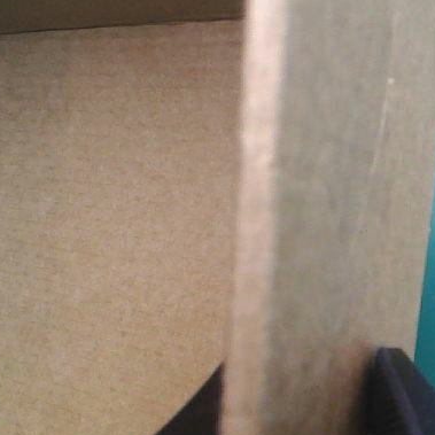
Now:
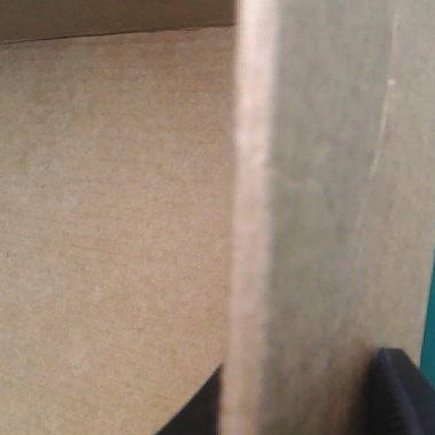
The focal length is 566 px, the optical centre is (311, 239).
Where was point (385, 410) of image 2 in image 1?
on the gripper
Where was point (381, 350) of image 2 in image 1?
on the gripper
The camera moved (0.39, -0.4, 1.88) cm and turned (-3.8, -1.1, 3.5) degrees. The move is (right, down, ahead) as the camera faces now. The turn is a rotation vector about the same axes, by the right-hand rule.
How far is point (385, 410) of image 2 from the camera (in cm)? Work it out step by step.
Match in image 1: it moves with the camera, so can't triangulate
Depth by eye ~ 10.4 cm
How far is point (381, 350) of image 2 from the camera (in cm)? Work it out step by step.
Match in image 1: it moves with the camera, so can't triangulate
Depth by eye ~ 11.7 cm
